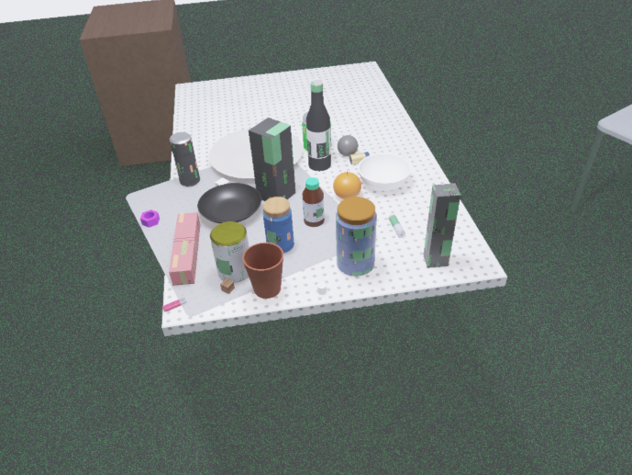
Q: Could you check which is nearer to the camera, the point at [201, 209] or the box seen at [441, 224]?
Options: the box seen at [441, 224] | the point at [201, 209]
A: the box seen at [441, 224]
Q: Say the depth of the point at [346, 356].
Options: 4.88 m | 7.59 m | 3.14 m | 2.02 m
A: 2.02 m
Q: closer one? the point at [288, 130] / the can seen at [229, 250]
Options: the can seen at [229, 250] | the point at [288, 130]
A: the can seen at [229, 250]
Q: distance from camera to the cup seen at [264, 259]?
Options: 0.75 m | 1.10 m | 0.52 m | 0.35 m
A: 1.10 m
Q: Determine whether the point at [337, 172] or the point at [359, 317] is closer to the camera.
Options: the point at [337, 172] | the point at [359, 317]
A: the point at [337, 172]
Q: How far back from the lens is the point at [245, 161]?
Options: 1.46 m | 0.68 m | 3.17 m | 0.31 m
A: 1.46 m
Q: Find the distance between the point at [343, 186] and the camera.
Options: 0.27 m | 0.13 m | 1.28 m | 0.59 m
A: 1.28 m
